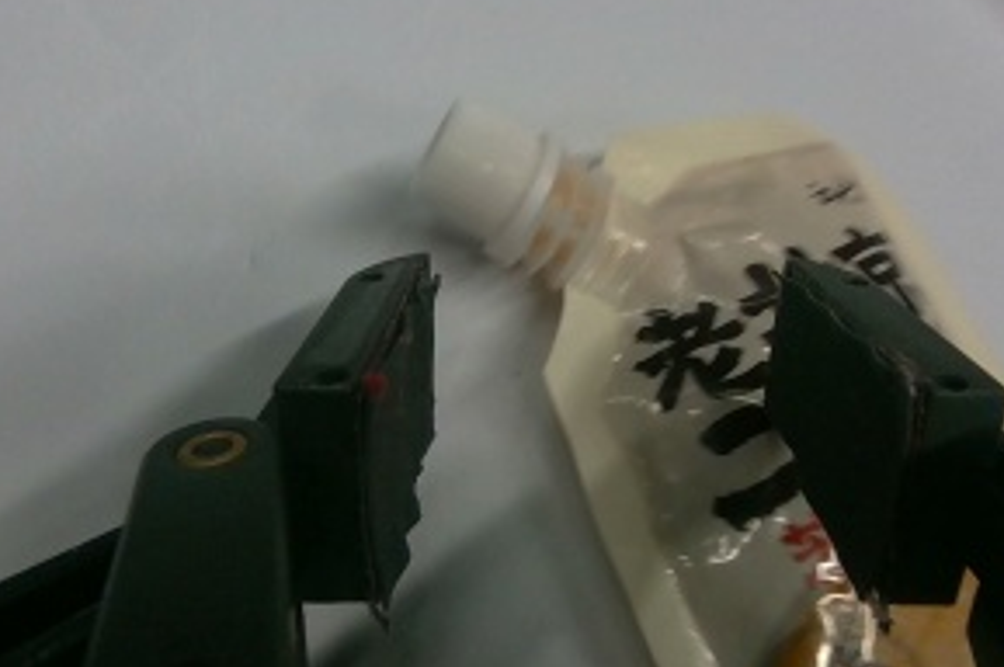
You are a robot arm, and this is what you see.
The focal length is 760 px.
Can you tell whether the white ribbed cap seen at <491, 161> is broader than 3.5 cm? True or false?
Answer: False.
